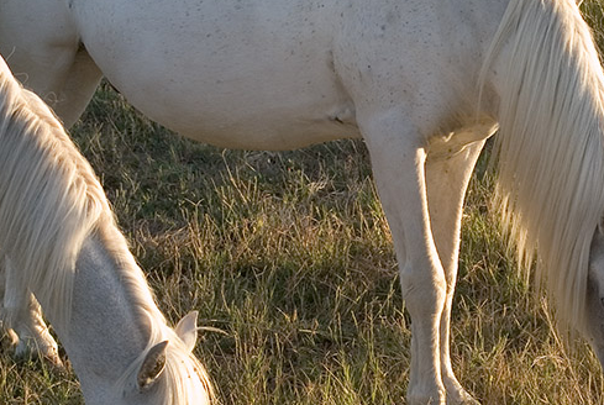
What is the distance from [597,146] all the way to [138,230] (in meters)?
4.50

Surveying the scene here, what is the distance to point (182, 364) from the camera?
21.5ft

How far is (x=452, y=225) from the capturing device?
9446mm

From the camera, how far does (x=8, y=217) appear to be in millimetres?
6877

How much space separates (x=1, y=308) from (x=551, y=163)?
123 inches

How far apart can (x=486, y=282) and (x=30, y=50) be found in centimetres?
207

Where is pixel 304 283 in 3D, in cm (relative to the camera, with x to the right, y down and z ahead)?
(1, 33, 1095)

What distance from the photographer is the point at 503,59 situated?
7.99 meters

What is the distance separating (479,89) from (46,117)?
158 centimetres

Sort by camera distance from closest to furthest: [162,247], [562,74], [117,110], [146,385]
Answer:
[146,385] < [562,74] < [162,247] < [117,110]

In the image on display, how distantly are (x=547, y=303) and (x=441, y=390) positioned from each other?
0.80 m

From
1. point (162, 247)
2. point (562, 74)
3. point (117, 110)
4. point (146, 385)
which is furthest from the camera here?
point (117, 110)

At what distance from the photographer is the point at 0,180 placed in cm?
690

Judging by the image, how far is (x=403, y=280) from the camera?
8.78 m

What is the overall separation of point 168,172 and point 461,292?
262cm

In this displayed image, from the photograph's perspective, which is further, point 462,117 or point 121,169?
point 121,169

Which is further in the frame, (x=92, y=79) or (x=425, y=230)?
(x=92, y=79)

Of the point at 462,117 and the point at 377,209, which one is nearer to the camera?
the point at 462,117

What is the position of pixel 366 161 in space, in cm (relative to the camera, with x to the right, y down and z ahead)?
(31, -20, 1325)

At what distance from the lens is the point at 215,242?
37.8ft

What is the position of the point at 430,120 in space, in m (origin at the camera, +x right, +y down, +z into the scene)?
(0.40, -0.26, 8.41)

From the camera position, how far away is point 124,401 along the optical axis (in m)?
6.70

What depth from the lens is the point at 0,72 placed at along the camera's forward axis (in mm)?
7265
